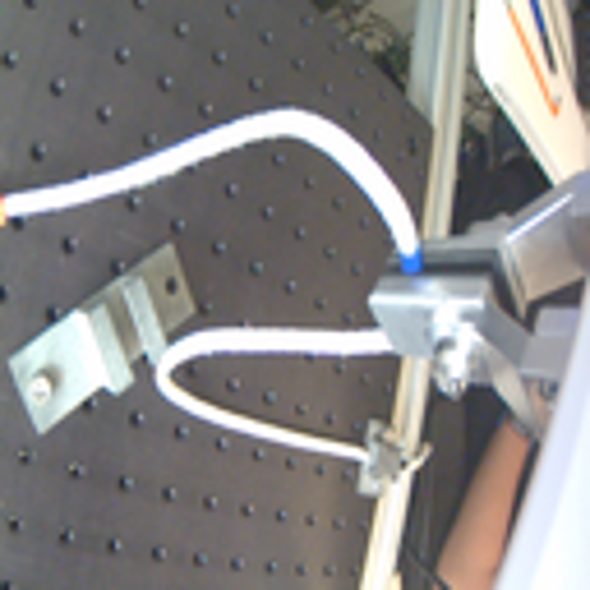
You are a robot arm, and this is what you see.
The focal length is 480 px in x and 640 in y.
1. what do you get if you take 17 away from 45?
you get 28.
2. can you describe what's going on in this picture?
a metal gripper on the right is holding a thick white cable over a dark perforated board. the cable curves away to the left and also loops back to a small clip near the board's edge. a metal bracket sits on the left, and part of someone's arm shows at the lower right.
3. Depth estimate for the surface at (x=375, y=550), please. Report lengths in cm. Number only.
34.8
4. camera to the surface at (x=214, y=117) distance pls
Report lengths in cm. Number only.
25.2
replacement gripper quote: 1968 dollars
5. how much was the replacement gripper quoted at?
the replacement gripper was quoted at 1968 dollars.
6. Which is the far one, the surface at (x=191, y=361) or the surface at (x=76, y=29)?
surface at (x=191, y=361)
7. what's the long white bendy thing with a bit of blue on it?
a white cable
8. The surface at (x=361, y=417) vs the metal clip at (x=108, y=338), which is nearer the lens?
metal clip at (x=108, y=338)
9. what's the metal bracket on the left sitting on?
it's sitting on a dark board covered in a grid of holes.
